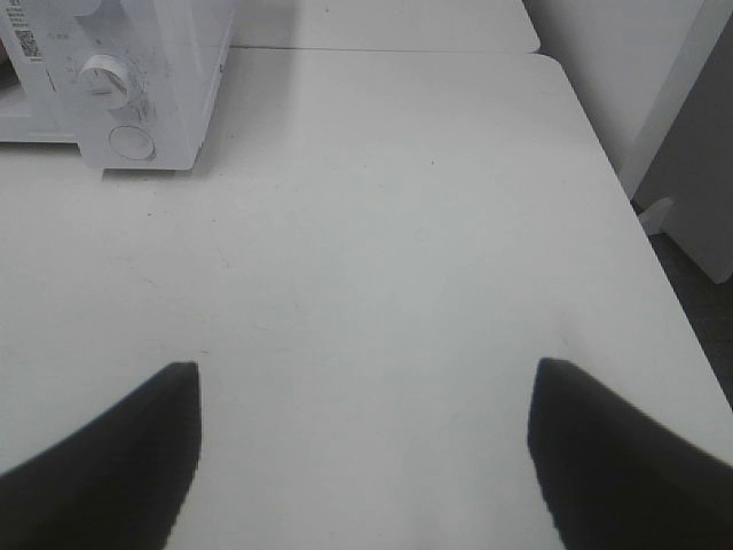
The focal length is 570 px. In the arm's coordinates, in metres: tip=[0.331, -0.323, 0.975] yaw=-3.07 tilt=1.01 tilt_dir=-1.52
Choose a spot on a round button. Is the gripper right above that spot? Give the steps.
Round button: pixel (131, 142)
Spot straight below the gripper: below the picture
Gap right in the picture: about -0.183 m
Gap up in the picture: about 0.323 m
Picture right, in the arm's axes = (cos(yaw), sin(yaw)) = (cos(-3.07), sin(-3.07)) = (-0.997, -0.072)
Picture up, in the arm's axes = (-sin(yaw), cos(yaw)) = (0.072, -0.997)
Move = gap right * picture right + gap up * picture up = -0.183 * (-0.997, -0.072) + 0.323 * (0.072, -0.997) = (0.206, -0.309) m
New position = tip + move = (0.331, -0.323) + (0.206, -0.309) = (0.537, -0.632) m
Distance to move = sqrt(0.206^2 + (-0.309)^2) = 0.371 m
Lined up (within 0.02 m)? 0.371 >= 0.02, so no
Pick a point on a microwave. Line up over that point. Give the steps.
Microwave: pixel (110, 77)
Spot straight below the gripper: below the picture
Gap right in the picture: about -0.177 m
Gap up in the picture: about 0.312 m
Picture right, in the arm's axes = (cos(yaw), sin(yaw)) = (cos(-3.07), sin(-3.07)) = (-0.997, -0.072)
Picture up, in the arm's axes = (-sin(yaw), cos(yaw)) = (0.072, -0.997)
Move = gap right * picture right + gap up * picture up = -0.177 * (-0.997, -0.072) + 0.312 * (0.072, -0.997) = (0.199, -0.298) m
New position = tip + move = (0.331, -0.323) + (0.199, -0.298) = (0.530, -0.621) m
Distance to move = sqrt(0.199^2 + (-0.298)^2) = 0.358 m
Lined up before the move (within 0.02 m)? 0.358 >= 0.02, so no
